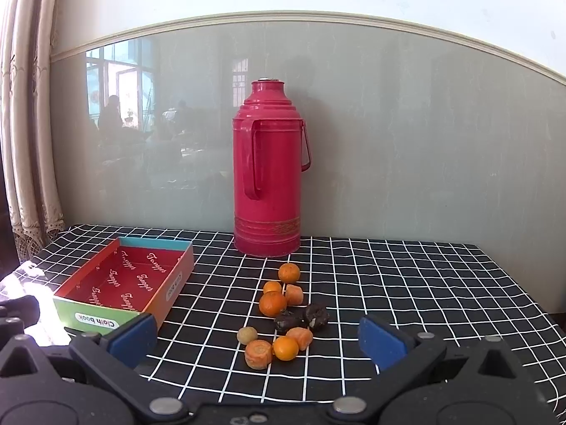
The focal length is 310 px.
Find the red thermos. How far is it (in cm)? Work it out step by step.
Pixel: (268, 167)
Opposite edges: (271, 79), (271, 257)
Span in pixels = 257 − 79 = 178 px
Physical span ≈ 36.6 cm
Depth = focal length × physical span / span in pixels = 310 × 36.6 / 178 = 63.7 cm
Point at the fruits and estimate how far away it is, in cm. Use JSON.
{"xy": [281, 318], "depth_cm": 42.4}
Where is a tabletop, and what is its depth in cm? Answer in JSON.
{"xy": [412, 285], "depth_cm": 53.9}
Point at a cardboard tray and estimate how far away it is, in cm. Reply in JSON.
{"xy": [128, 283], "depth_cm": 54.3}
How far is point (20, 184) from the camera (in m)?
0.673
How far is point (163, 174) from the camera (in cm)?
77.6
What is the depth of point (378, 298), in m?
0.507
